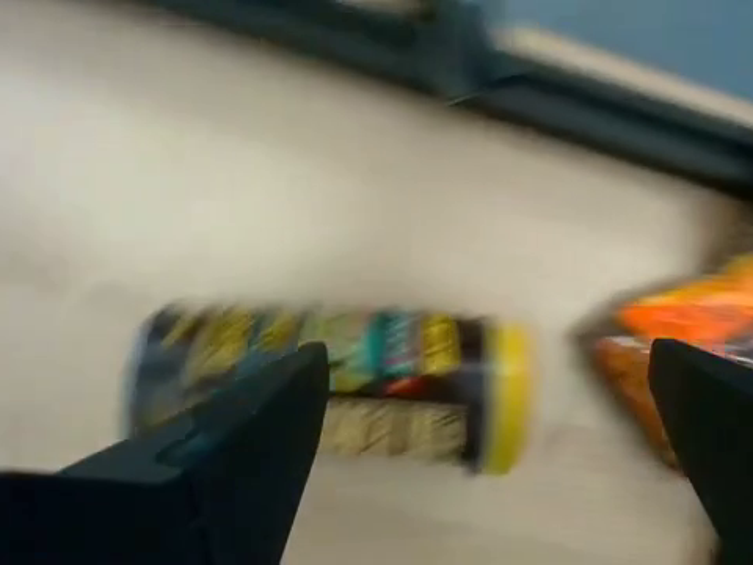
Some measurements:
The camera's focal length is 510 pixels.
Input: If a pointer landed on the yellow lid near (509, 399) when it was meant for the red-orange packet near (750, 336), which direction would correct it, right or left?
Output: right
Input: After releasing the red-orange packet near (750, 336), which way in the camera image should the wrist move to get to the yellow lid near (509, 399), left or right?
Output: left
